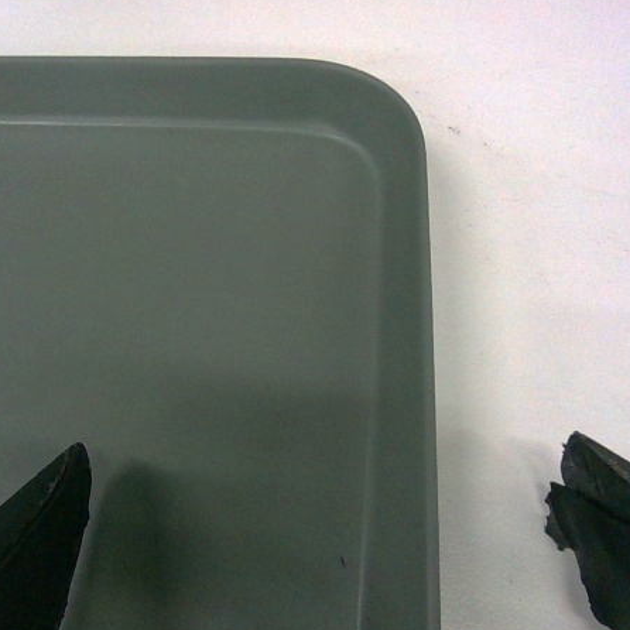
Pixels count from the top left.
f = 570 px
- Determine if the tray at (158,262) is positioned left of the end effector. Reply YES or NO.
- YES
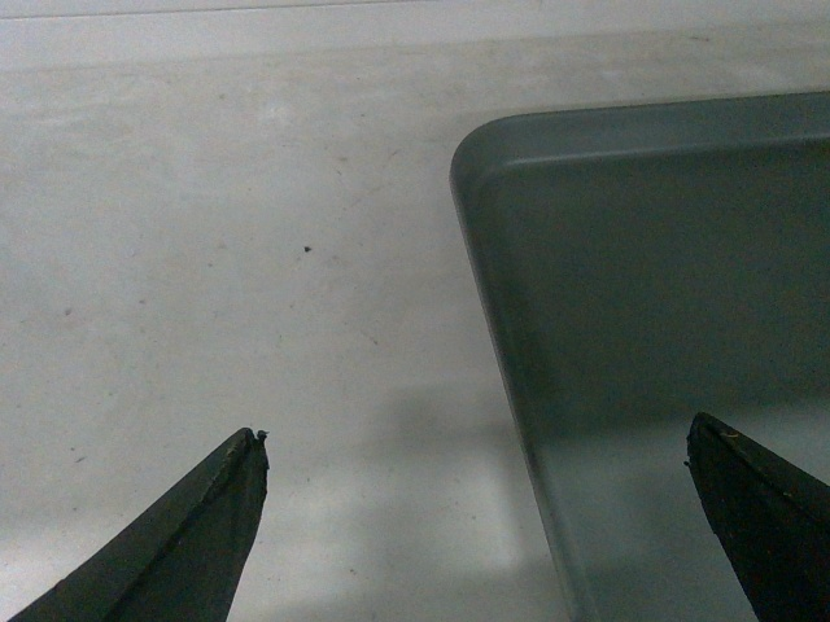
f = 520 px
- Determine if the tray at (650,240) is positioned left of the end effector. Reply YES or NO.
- NO
